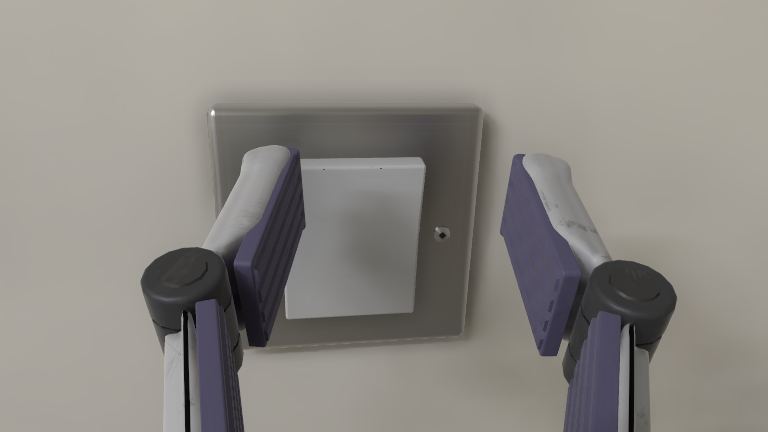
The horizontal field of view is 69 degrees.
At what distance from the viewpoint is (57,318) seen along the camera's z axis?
191 mm

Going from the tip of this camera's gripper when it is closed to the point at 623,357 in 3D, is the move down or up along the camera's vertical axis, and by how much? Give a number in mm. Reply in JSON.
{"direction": "down", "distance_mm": 22}

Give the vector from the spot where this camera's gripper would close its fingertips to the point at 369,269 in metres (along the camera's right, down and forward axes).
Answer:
(-0.010, 0.017, 0.049)

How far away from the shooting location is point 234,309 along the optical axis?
10.9cm

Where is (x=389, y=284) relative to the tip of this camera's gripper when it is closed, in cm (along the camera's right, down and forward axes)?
(-0.3, 2.3, 5.3)

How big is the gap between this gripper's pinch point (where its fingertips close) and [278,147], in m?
0.035

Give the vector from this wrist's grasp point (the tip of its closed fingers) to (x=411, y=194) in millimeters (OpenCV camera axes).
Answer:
(4, -7, 38)

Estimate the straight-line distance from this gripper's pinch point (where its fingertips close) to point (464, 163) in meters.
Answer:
0.054

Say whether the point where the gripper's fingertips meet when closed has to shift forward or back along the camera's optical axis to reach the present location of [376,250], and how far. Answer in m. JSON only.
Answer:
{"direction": "forward", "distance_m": 0.047}

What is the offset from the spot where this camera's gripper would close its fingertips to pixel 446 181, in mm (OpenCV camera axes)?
(16, -12, 48)

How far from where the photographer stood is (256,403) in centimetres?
21.5

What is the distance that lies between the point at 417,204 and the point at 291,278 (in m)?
0.048

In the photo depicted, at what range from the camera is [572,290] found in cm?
10.6

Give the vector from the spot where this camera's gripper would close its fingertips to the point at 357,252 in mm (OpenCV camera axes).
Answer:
(-14, 11, 46)

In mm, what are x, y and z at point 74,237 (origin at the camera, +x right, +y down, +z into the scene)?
(-100, 7, 181)

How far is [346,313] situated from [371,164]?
0.055 m

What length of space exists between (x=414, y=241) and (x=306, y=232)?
35 mm

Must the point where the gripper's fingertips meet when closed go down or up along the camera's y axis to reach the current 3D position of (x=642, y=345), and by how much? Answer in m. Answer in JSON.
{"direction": "down", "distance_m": 0.022}

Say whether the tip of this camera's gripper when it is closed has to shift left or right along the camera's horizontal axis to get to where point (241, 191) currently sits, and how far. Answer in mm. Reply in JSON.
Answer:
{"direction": "left", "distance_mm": 36}

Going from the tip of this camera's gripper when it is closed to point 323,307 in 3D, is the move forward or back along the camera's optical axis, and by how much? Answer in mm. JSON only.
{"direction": "forward", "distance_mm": 53}
